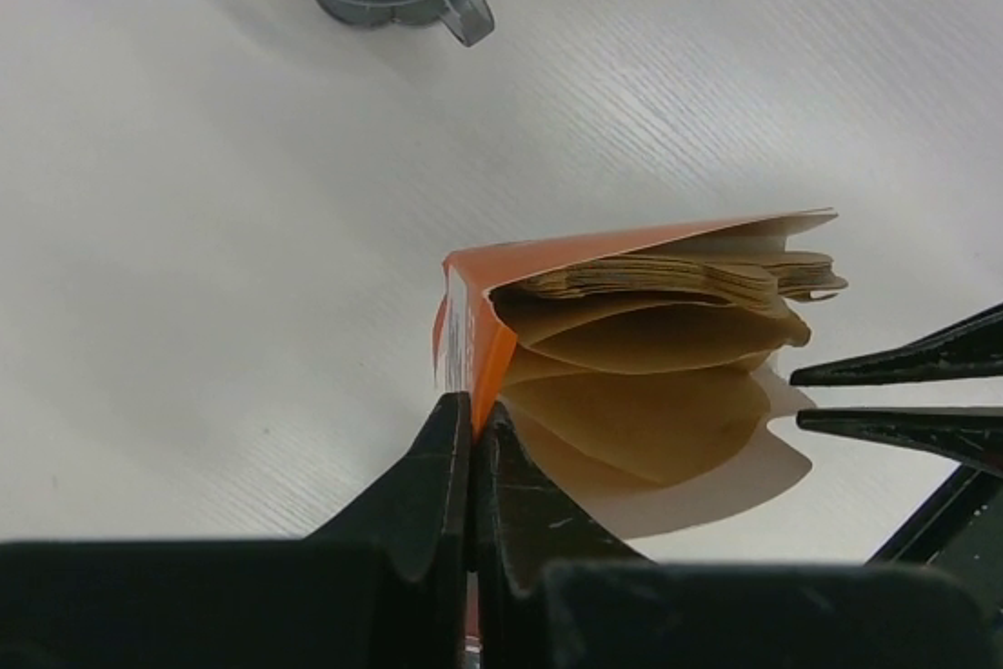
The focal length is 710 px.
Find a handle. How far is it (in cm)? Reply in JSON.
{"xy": [467, 17], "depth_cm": 27.0}
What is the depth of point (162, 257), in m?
0.345
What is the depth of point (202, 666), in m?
0.031
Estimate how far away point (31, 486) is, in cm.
36.3
